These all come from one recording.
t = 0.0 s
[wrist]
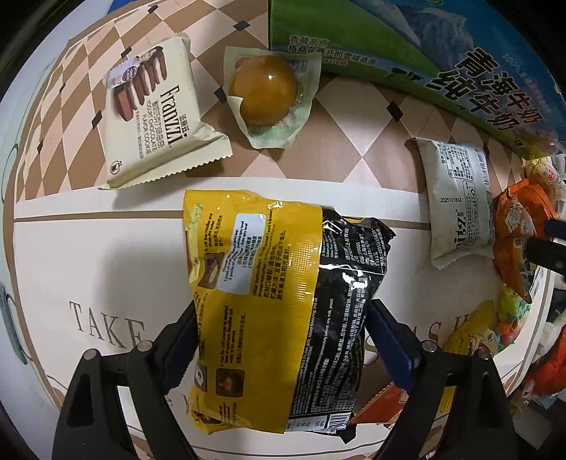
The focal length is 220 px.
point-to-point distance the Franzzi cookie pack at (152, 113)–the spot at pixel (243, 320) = 12 cm.
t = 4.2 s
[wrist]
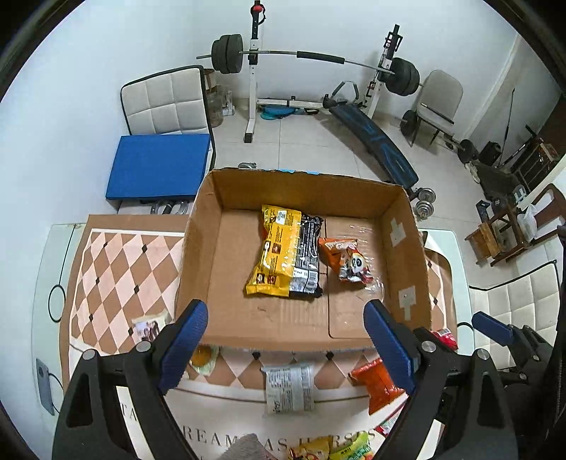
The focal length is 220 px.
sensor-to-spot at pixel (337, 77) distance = 144 cm.
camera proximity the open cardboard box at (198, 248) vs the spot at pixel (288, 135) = The open cardboard box at (198, 248).
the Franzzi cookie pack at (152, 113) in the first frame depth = 9 cm.
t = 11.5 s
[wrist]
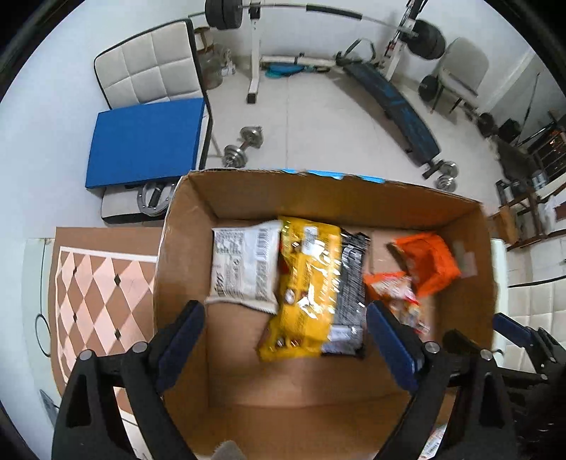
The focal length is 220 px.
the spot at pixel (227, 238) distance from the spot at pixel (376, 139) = 135 cm.
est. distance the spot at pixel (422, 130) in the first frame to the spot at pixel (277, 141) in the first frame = 12 cm.
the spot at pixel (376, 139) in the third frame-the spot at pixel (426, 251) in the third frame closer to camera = The spot at pixel (426, 251) in the third frame.
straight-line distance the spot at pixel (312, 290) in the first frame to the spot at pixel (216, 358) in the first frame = 5 cm.
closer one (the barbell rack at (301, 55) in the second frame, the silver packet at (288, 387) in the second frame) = The silver packet.
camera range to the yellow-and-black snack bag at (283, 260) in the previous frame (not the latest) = 34 cm.
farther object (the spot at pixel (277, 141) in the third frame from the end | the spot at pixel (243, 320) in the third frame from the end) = The spot at pixel (277, 141) in the third frame from the end.
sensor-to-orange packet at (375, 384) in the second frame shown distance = 26 cm.
